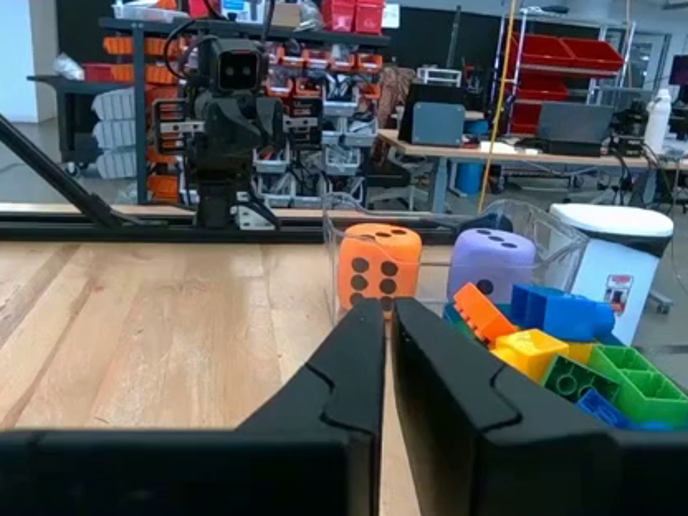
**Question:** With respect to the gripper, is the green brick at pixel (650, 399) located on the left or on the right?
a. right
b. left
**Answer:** a. right

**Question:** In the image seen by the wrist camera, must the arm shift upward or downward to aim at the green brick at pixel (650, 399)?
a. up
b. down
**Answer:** b. down

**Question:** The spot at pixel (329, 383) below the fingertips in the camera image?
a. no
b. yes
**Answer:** b. yes

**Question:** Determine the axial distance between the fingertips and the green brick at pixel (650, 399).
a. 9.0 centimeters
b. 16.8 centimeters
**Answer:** b. 16.8 centimeters

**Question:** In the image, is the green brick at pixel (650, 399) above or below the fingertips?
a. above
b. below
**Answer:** b. below

